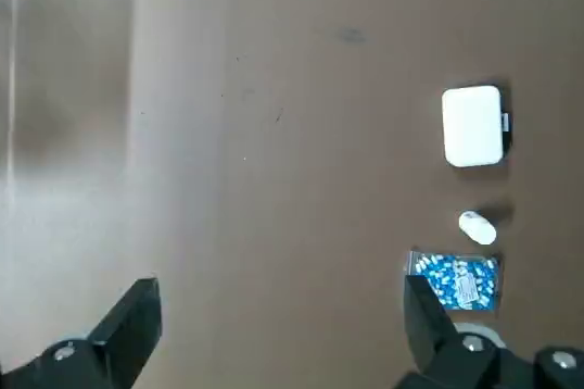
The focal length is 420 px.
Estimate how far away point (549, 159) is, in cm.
61.6
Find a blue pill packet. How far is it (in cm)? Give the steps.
Location: (465, 280)
Edges: (451, 310), (455, 255)
Apparent size = √((455 − 451)² + (310 − 255)²) = 55 px
Physical size ≈ 8.3 cm
Depth = focal length × physical size ÷ apparent size = 420 × 8.3 ÷ 55 = 63.4 cm
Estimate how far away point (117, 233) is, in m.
0.61
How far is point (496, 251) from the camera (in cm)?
62.9
